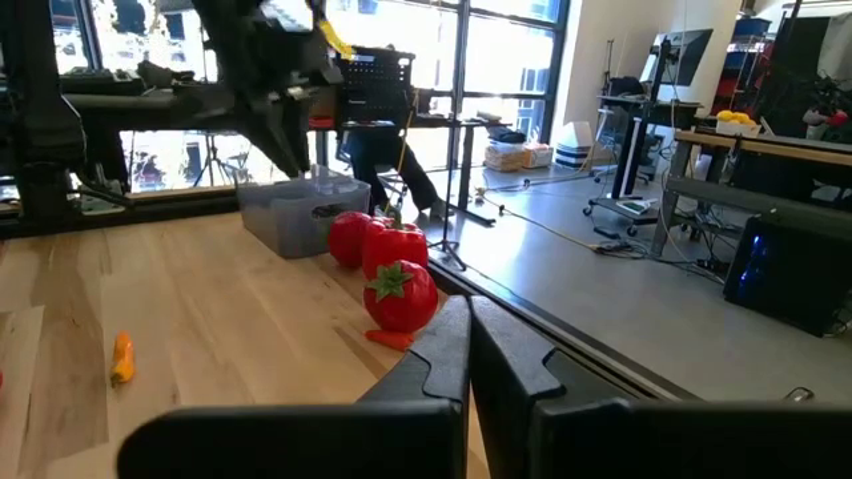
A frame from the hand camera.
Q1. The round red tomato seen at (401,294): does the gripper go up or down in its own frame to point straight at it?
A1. down

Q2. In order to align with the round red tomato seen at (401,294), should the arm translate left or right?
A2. left

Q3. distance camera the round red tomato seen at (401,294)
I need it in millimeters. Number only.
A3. 386

